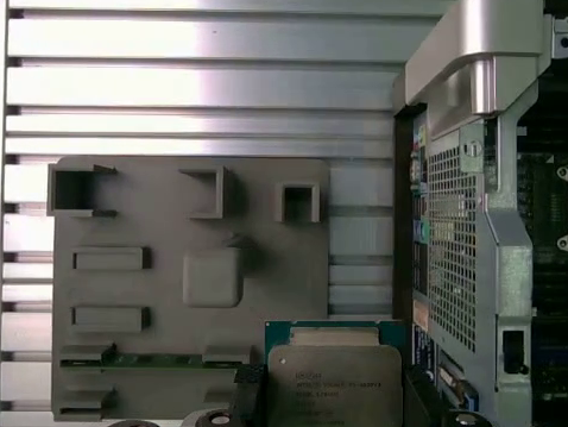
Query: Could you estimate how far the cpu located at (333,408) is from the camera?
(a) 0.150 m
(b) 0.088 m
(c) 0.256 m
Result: a
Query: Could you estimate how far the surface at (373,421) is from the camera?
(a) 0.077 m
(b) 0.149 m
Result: b
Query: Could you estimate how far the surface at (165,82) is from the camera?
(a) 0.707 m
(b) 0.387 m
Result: b
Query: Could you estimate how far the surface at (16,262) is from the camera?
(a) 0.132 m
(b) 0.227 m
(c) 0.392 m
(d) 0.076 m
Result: c
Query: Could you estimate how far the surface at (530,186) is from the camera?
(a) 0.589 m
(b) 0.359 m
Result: b
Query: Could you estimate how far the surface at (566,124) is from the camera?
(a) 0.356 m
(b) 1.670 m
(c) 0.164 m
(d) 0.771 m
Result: a
